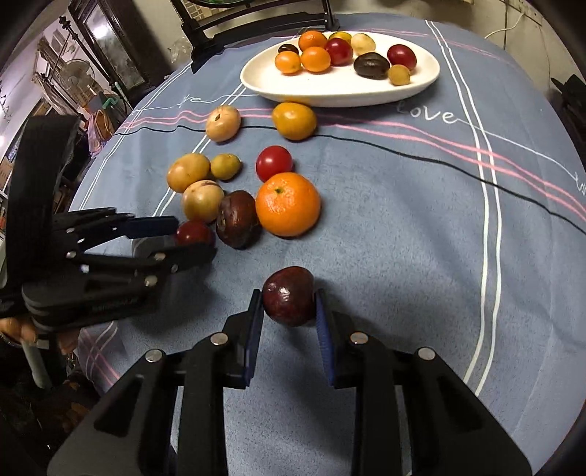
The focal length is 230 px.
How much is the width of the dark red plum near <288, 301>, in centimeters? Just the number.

2.7

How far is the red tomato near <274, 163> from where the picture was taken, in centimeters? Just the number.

16.8

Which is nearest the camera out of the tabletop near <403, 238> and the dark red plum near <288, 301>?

dark red plum

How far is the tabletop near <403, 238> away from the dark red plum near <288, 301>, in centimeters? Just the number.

8.7

